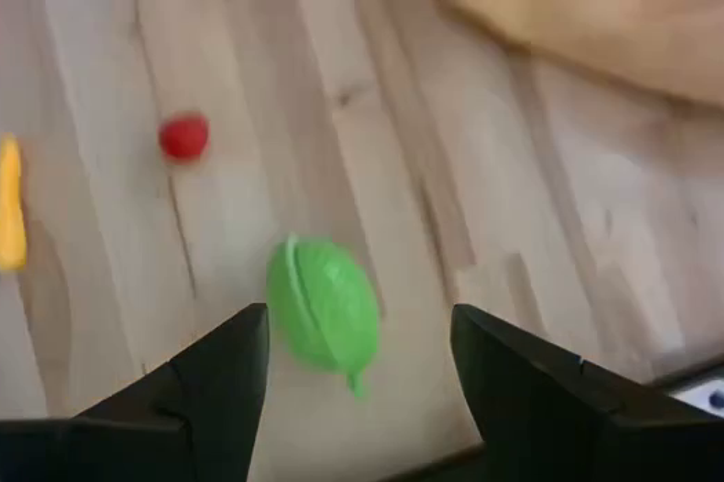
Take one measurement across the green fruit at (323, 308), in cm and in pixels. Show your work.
Actual size ≈ 6.2 cm
Endpoints: (323, 238), (323, 371)
Apparent size = 371 - 238 = 133 px
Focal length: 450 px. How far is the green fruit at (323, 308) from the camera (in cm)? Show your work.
Distance from the camera = focal length · actual size / apparent size = 450 · 6.2 / 133 = 21.0 cm
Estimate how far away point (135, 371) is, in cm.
23.0
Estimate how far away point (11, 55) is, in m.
0.230
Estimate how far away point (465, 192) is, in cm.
25.9
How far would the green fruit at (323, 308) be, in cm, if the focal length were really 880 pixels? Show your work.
Distance from the camera = focal length · actual size / apparent size = 880 · 6.2 / 133 = 41.0 cm
